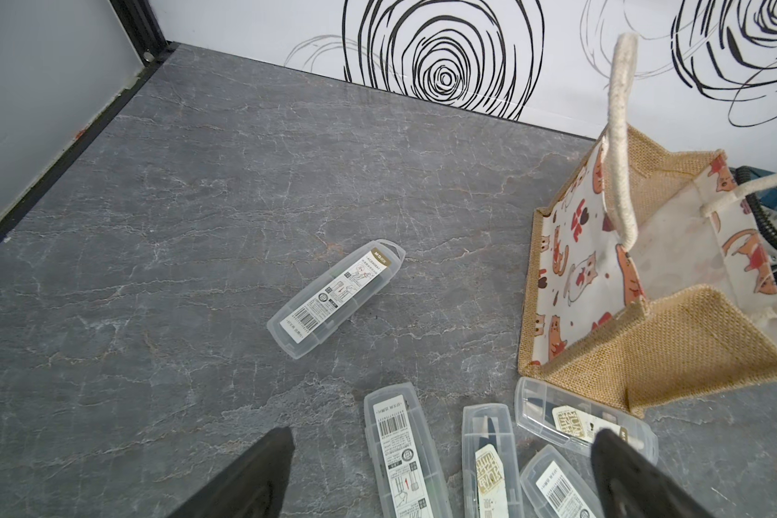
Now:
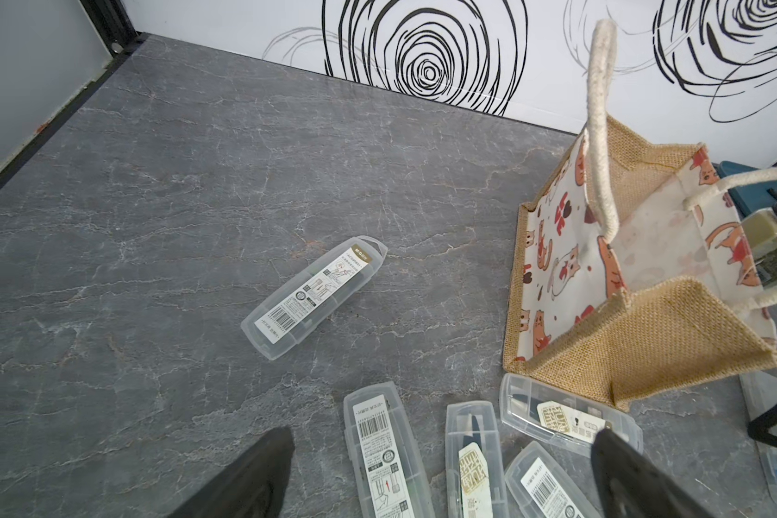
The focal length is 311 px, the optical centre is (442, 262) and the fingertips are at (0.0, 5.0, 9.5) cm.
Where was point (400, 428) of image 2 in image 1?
[419, 428]
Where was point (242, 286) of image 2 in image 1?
[267, 287]
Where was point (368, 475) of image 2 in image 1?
[388, 473]
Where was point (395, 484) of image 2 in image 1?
[414, 482]
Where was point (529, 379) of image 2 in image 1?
[544, 383]
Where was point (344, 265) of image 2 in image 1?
[364, 268]
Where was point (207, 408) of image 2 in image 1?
[235, 403]
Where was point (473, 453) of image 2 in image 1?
[490, 454]
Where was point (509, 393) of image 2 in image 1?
[524, 397]
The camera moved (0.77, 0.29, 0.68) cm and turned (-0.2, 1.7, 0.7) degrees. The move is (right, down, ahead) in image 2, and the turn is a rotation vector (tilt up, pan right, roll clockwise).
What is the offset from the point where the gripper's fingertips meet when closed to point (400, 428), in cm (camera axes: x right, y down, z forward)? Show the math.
In image 1: (419, 428)
Lens distortion: small, but non-square pixels can throw off triangulation
Estimated depth ≈ 23.5 cm
Right of the camera ≈ -3.1 cm
Down from the camera ≈ 11.7 cm
Offset = (right, down, depth) − fingertips = (-3.1, 11.7, 23.5) − (0.0, 5.0, 9.5) = (-3.1, 6.7, 14.0) cm
Would closing now pinch that exact spot? no
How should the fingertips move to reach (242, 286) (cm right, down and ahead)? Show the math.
In image 1: (267, 287)
Lens distortion: small
Corrected for the turn = (267, 287) rotated by (0.2, -1.7, -0.7) degrees = (255, 289)
Shift in x = 255 − 242 = 13 px
Pixels from centre = 255 − 442 = -187 px
Depth = (focal length × move right − pixels from centre × move ahead) ÷ shift = (311 × 0.77 − (-187) × 0.68) ÷ 13 = (239.47 − (-127.16)) ÷ 13 = 366.63 ÷ 13 = 28.2 cm
Right of the camera = (x − centre x) × depth ÷ focal length = (242 − 442) × 28.2 ÷ 311 = -18.1 cm
Down from the camera = (y − centre y) × depth ÷ focal length = (286 − 262) × 28.2 ÷ 311 = 2.2 cm
Offset = (right, down, depth) − fingertips = (-18.1, 2.2, 28.2) − (0.0, 5.0, 9.5) = (-18.1, -2.8, 18.7) cm
Would closing now pinch that exact spot? no
